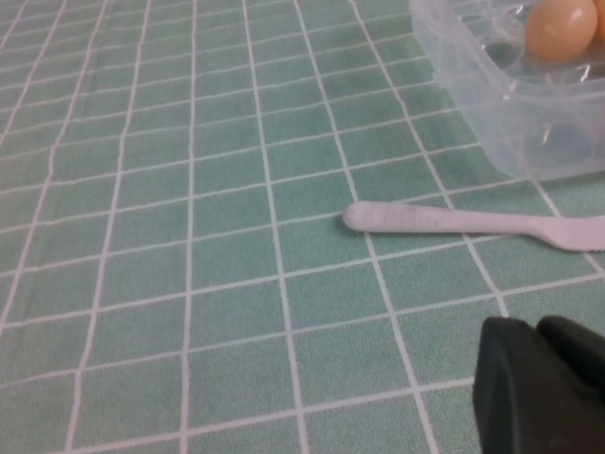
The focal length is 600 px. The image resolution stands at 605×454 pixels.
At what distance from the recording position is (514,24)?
0.473 meters

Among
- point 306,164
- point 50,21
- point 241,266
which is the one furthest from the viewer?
point 50,21

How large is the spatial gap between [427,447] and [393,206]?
14.5cm

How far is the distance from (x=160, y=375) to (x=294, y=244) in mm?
107

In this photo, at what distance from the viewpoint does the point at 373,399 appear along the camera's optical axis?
277 millimetres

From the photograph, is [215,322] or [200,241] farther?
[200,241]

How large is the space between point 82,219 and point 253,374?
0.604ft

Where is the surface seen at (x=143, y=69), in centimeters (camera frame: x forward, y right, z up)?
(55.9, -14.6, 14.5)

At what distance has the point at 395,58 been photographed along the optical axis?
50.1 centimetres

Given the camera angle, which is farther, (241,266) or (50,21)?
(50,21)

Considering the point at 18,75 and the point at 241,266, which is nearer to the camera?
the point at 241,266

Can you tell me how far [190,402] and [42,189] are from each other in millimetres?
230

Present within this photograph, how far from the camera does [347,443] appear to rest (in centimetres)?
26.3

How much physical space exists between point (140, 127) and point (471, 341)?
1.041 ft

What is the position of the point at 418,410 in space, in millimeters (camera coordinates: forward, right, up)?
(269, 52, -82)

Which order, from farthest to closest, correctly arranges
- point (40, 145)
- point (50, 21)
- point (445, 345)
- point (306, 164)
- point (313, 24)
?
point (50, 21), point (313, 24), point (40, 145), point (306, 164), point (445, 345)

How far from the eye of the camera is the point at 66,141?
48.5cm

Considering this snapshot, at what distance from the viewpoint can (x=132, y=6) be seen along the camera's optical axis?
2.237ft

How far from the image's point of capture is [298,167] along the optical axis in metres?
0.412

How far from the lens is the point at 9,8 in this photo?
741 mm

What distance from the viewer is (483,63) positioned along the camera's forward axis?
33.0 cm

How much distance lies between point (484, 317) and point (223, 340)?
133 millimetres

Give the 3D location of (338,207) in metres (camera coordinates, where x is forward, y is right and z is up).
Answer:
(0.376, 0.023, 0.012)
